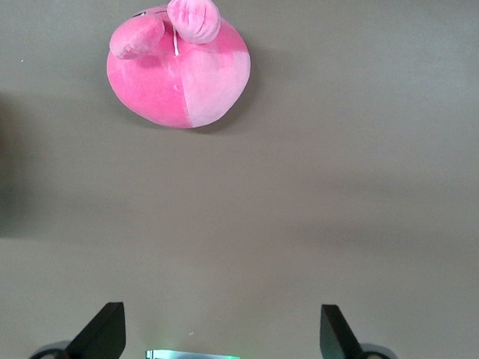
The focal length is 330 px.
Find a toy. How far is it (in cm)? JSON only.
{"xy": [178, 61], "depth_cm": 37.5}
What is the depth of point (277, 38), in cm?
50.5
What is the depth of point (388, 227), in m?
0.605
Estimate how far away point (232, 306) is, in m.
0.651
